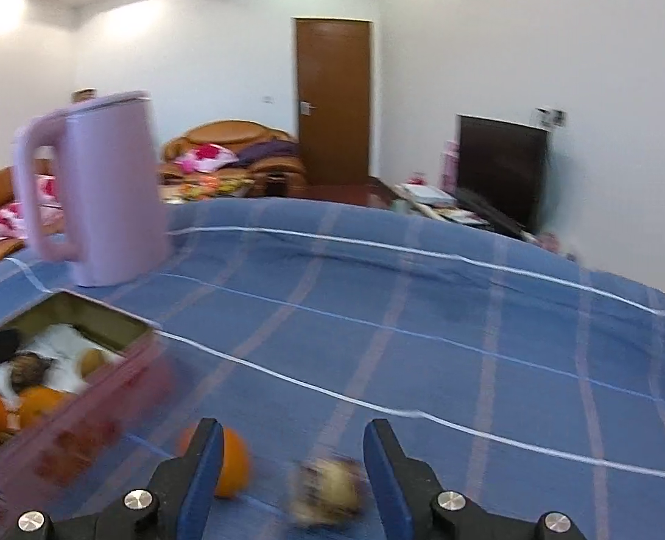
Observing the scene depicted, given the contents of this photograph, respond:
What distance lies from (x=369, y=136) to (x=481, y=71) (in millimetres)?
2459

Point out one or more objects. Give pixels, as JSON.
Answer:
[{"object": "orange", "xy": [231, 463]}]

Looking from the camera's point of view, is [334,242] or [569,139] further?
[569,139]

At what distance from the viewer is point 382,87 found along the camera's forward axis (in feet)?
12.830

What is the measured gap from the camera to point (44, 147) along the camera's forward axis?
279mm

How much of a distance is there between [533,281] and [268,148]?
341.1 centimetres

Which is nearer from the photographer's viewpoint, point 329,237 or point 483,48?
point 329,237

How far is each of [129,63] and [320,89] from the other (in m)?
2.232

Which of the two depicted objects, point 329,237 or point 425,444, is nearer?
point 425,444

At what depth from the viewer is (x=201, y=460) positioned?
0.082m

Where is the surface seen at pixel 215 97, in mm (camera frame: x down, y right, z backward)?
(-1995, -1244, -3771)

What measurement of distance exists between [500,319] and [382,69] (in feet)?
14.013

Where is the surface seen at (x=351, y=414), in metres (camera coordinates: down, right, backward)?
(0.088, 0.013, -0.216)

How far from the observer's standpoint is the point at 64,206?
12.80 inches

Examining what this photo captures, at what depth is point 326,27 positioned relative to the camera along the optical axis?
3668mm

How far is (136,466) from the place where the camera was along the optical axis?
0.166 metres

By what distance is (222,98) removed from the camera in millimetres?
3788

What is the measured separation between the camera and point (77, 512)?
130 mm
